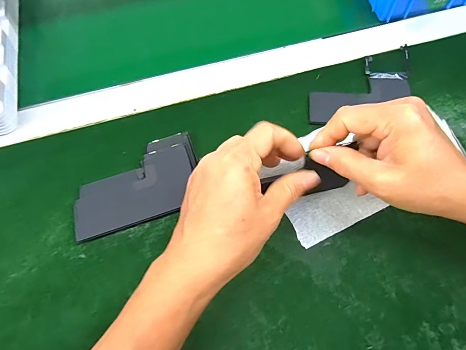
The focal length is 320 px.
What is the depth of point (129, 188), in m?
0.295
